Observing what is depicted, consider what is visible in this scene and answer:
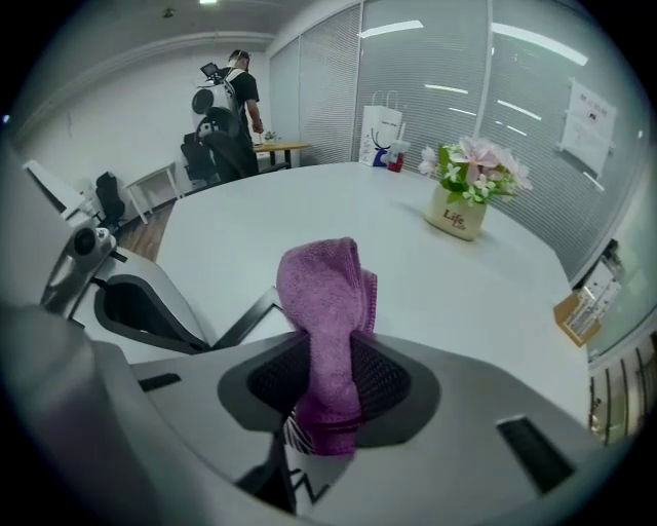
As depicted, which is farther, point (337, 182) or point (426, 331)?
point (337, 182)

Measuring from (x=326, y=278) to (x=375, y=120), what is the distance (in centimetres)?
78.6

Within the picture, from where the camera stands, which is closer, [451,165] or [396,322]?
[396,322]

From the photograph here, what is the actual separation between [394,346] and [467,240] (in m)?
0.31

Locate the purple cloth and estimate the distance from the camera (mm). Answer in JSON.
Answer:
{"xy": [326, 307], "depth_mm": 110}

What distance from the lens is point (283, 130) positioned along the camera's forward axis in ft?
7.23

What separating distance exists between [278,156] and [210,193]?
2.22 metres

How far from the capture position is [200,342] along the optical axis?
0.271 ft

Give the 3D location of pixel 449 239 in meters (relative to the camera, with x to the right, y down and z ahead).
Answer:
(0.220, -0.035, 0.249)

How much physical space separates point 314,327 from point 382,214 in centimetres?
26.5

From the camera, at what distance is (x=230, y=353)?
0.06 metres

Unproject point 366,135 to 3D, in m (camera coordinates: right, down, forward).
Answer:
(0.167, -0.580, 0.606)

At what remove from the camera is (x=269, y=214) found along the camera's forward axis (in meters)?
0.28

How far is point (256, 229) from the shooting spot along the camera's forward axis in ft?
0.78

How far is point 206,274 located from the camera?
165 millimetres

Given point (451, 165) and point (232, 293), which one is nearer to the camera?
point (232, 293)

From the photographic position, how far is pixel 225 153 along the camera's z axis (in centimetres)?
49.4

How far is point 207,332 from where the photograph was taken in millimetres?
116
